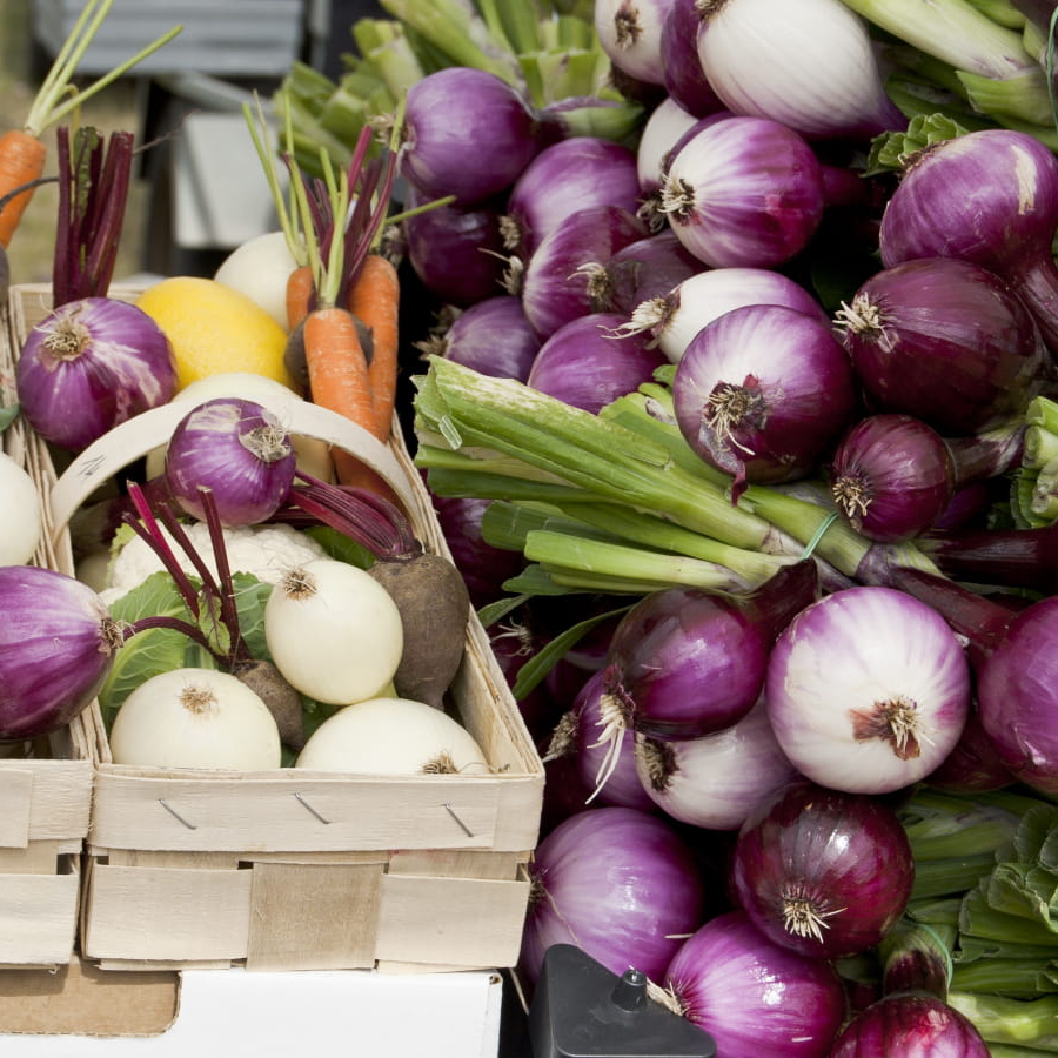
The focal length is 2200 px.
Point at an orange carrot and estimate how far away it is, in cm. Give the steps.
Location: (383, 334)
Edge pixels: (375, 254), (387, 439)
Span in the image = √((387 - 375)² + (439 - 254)²) = 185 px
True span ≈ 10.9 cm
Distance = focal length × true span / span in the image = 2200 × 10.9 / 185 = 129.6 cm
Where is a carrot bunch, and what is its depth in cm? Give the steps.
Location: (345, 288)
Edge pixels: (287, 122), (361, 484)
Span in the image = √((361 - 287)² + (484 - 122)²) = 369 px
True span ≈ 21.4 cm
Distance = focal length × true span / span in the image = 2200 × 21.4 / 369 = 127.6 cm
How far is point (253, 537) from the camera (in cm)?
108.1
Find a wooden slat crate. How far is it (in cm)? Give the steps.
Location: (302, 819)
Edge pixels: (13, 302), (403, 966)
Span in the image = √((403 - 13)² + (966 - 302)²) = 770 px
True span ≈ 31.9 cm
Distance = focal length × true span / span in the image = 2200 × 31.9 / 770 = 91.1 cm
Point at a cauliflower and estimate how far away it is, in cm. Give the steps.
Location: (238, 547)
Edge pixels: (107, 569), (315, 542)
Span in the image = √((315 - 107)² + (569 - 542)²) = 210 px
True span ≈ 10.2 cm
Distance = focal length × true span / span in the image = 2200 × 10.2 / 210 = 106.9 cm
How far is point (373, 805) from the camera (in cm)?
90.0
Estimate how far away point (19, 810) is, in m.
0.876
